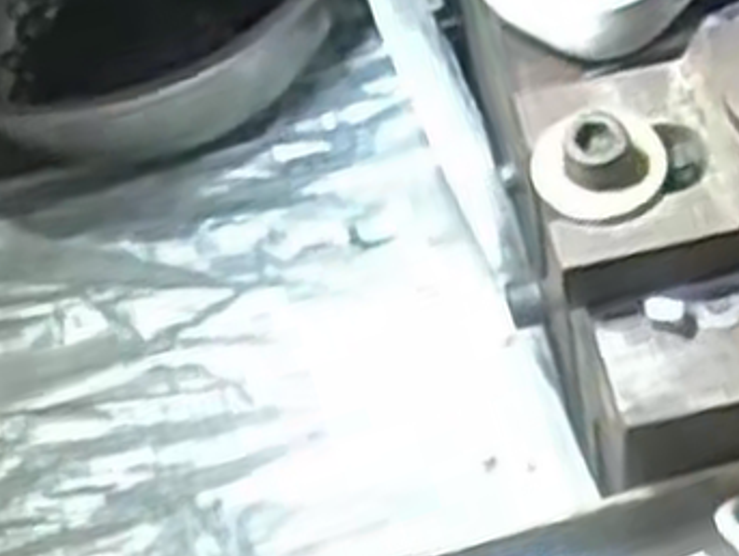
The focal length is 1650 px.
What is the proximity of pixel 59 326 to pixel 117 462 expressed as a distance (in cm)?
5.0

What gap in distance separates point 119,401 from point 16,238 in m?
0.074

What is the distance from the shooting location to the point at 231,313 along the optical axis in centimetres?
50.3

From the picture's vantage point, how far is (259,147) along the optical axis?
542mm

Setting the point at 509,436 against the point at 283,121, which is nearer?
the point at 509,436

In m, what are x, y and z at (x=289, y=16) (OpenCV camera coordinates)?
(-0.024, -0.081, 0.517)

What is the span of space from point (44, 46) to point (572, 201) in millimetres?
277

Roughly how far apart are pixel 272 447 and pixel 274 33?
130 millimetres

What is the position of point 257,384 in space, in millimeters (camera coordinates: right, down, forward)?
(-32, 31, 489)

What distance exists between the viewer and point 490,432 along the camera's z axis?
0.469 meters

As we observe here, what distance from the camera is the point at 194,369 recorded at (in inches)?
19.44

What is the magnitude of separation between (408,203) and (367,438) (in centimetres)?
8.3

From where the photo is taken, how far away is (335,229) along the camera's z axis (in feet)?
1.698

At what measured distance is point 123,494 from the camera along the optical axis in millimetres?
477

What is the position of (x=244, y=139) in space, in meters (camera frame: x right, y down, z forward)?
(-0.040, -0.045, 0.546)

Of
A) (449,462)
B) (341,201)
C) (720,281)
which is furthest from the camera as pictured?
(341,201)

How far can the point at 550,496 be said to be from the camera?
0.454 meters

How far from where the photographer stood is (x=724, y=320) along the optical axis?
355 mm

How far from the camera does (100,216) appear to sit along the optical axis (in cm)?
53.5

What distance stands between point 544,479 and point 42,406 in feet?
0.488

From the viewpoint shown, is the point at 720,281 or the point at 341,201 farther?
the point at 341,201

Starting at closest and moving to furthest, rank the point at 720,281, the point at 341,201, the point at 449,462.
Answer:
the point at 720,281 < the point at 449,462 < the point at 341,201
